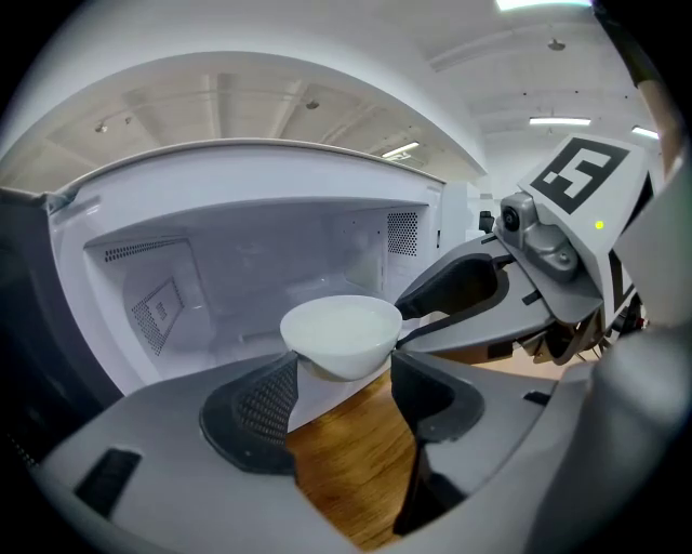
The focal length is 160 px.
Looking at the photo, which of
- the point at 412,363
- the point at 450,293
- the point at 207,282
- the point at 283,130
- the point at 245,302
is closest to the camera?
the point at 412,363

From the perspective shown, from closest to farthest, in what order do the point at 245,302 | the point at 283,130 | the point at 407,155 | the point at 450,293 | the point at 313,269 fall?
the point at 450,293 → the point at 245,302 → the point at 313,269 → the point at 283,130 → the point at 407,155

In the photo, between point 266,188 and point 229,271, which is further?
point 229,271

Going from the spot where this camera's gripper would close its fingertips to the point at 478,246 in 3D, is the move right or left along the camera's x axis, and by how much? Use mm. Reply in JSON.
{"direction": "right", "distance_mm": 107}

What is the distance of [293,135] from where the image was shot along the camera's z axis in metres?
3.00

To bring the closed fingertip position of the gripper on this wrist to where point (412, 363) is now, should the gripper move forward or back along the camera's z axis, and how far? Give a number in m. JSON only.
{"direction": "back", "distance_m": 0.040}

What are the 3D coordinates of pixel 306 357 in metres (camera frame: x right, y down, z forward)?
(-0.022, 0.047, 0.087)

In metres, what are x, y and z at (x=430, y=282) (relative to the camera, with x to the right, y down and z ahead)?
(0.075, 0.006, 0.132)

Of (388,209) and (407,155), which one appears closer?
(388,209)

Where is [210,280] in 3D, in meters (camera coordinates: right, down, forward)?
(-0.257, 0.010, 0.261)

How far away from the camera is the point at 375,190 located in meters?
0.12

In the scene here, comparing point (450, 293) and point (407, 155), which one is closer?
point (450, 293)

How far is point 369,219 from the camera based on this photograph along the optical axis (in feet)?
0.81

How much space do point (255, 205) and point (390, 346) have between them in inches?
4.64

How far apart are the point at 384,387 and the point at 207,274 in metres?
0.35

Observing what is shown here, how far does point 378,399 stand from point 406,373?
14.3 centimetres

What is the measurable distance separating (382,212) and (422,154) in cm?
498.7

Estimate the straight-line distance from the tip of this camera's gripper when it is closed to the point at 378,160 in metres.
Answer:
0.15

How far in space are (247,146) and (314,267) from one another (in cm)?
33.6

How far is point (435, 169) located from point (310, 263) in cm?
524.2

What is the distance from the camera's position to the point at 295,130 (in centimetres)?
282.6

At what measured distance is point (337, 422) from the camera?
145 mm

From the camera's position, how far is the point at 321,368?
87mm

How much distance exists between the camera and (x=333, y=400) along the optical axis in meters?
0.15

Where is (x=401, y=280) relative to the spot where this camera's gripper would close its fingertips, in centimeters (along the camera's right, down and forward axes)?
(7.4, -4.6, 11.8)

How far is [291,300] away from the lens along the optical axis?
0.33 m

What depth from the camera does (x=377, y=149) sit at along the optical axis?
381.5 cm
